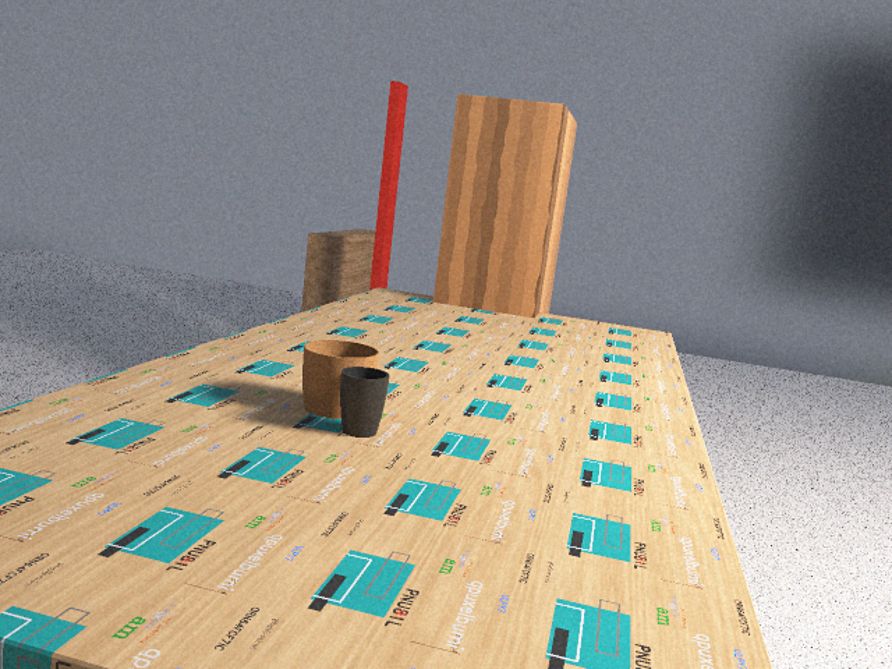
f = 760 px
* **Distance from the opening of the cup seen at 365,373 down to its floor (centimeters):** 7.1 cm
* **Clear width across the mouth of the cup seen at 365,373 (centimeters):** 5.4 cm
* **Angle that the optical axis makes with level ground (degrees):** 11 deg
